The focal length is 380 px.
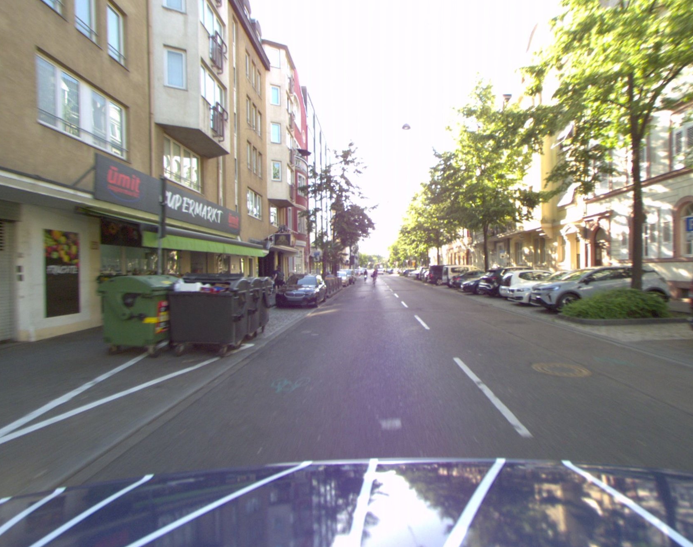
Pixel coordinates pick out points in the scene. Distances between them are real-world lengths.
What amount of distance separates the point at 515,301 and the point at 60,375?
564 inches

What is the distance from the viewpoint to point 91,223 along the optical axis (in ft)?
33.8

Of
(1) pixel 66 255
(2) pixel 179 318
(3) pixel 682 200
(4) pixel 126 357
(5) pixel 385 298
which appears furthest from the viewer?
(5) pixel 385 298

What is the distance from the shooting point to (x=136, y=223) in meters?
10.9

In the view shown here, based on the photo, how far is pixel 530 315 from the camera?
12876 mm

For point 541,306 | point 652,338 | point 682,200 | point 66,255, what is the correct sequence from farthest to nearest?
1. point 682,200
2. point 541,306
3. point 66,255
4. point 652,338

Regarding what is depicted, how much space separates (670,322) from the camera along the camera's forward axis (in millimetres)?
9777

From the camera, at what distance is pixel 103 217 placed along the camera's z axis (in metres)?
9.73

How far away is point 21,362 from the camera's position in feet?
24.1

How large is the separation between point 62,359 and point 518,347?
9.03 m

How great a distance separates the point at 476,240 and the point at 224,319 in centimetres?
3865

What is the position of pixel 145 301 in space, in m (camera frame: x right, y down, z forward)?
(-3.39, 0.48, 6.70)

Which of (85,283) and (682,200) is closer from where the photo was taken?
(85,283)

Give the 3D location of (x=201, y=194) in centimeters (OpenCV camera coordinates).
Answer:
(-620, -345, 1683)

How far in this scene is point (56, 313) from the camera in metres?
9.28

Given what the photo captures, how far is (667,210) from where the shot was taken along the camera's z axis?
1465 cm

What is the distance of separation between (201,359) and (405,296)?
17.4 meters

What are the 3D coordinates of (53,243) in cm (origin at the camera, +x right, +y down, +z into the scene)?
(-670, -71, 924)

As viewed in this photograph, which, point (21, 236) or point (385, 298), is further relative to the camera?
point (385, 298)

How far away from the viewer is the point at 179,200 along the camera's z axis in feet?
40.3

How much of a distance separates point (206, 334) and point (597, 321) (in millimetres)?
9872

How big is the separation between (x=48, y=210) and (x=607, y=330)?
13.6 metres

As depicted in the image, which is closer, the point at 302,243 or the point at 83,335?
the point at 83,335
